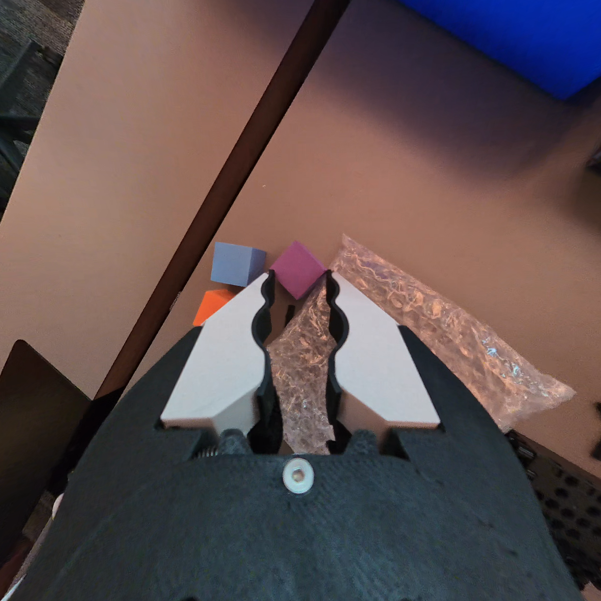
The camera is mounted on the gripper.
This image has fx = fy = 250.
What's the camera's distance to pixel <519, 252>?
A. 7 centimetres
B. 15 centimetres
B. 15 centimetres

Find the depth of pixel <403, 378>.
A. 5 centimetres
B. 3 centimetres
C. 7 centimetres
C. 7 centimetres

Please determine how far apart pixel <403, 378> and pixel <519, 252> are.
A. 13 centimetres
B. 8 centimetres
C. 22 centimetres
A. 13 centimetres

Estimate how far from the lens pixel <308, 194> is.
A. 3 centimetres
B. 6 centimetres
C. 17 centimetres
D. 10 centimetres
C. 17 centimetres

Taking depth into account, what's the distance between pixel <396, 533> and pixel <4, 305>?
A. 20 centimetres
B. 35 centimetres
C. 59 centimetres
B. 35 centimetres

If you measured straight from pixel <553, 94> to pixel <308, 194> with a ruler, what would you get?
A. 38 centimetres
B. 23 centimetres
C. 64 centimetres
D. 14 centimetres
D. 14 centimetres

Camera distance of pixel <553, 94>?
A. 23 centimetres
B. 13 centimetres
B. 13 centimetres

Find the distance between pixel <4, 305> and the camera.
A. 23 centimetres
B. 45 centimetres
A. 23 centimetres

